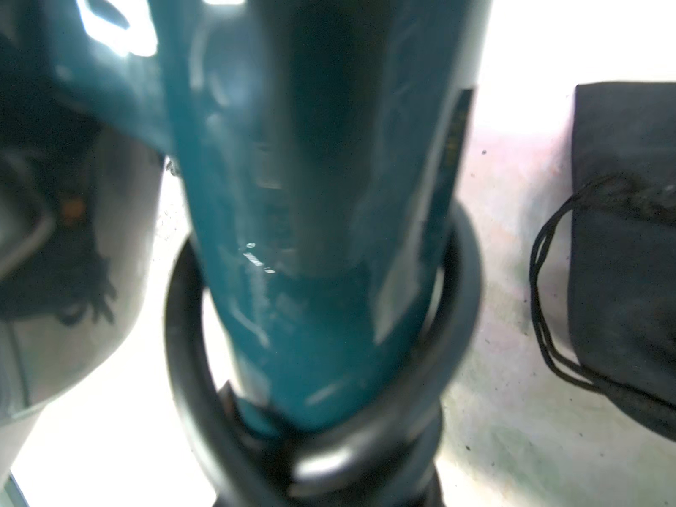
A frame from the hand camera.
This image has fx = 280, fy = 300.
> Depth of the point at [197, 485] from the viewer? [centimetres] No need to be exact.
About 19 cm.
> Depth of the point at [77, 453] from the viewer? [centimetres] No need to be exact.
About 23 cm.
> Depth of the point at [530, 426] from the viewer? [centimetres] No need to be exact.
About 16 cm.
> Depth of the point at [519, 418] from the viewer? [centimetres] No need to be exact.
About 16 cm.
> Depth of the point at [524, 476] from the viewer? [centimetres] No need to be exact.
About 15 cm.
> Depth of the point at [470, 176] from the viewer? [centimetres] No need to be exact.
About 22 cm.
